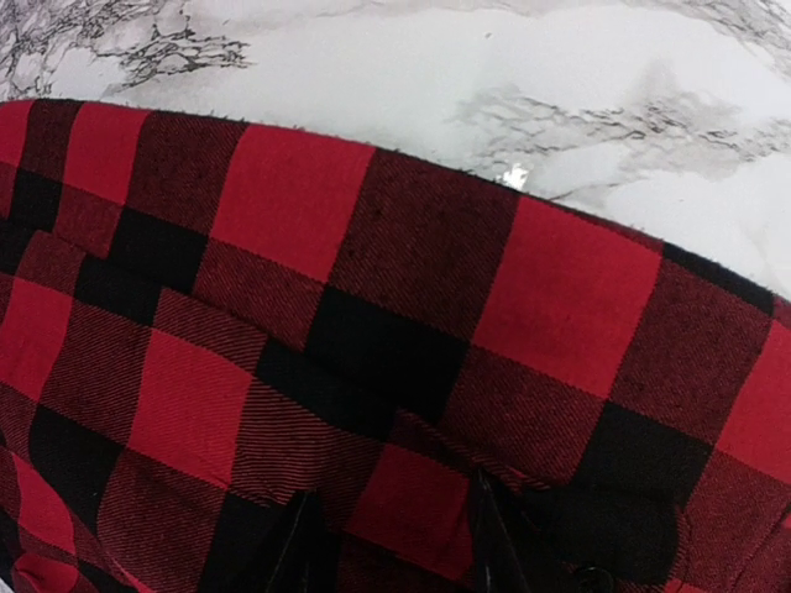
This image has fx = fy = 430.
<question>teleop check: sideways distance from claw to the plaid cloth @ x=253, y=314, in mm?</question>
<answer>left by 36</answer>
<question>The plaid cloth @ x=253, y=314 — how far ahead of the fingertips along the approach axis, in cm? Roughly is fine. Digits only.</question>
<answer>4</answer>
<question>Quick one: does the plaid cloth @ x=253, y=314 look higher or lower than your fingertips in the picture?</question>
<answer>higher</answer>
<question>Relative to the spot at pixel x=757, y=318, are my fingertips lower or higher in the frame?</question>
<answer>lower</answer>
